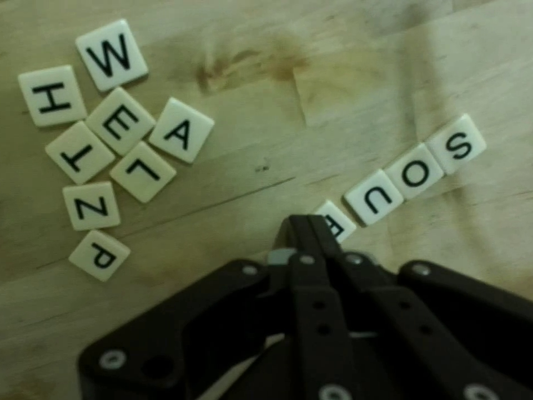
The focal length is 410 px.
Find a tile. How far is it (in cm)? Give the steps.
Location: (48, 85)
Opposite edges: (26, 104), (78, 88)
Size in the image = √((78 − 26)² + (104 − 88)²) = 54 px
Real size ≈ 1.9 cm
Depth = focal length × real size ÷ size in the image = 410 × 1.9 ÷ 54 = 14.4 cm
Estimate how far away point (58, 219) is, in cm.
16.5
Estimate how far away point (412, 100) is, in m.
0.157
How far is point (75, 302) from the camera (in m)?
0.180
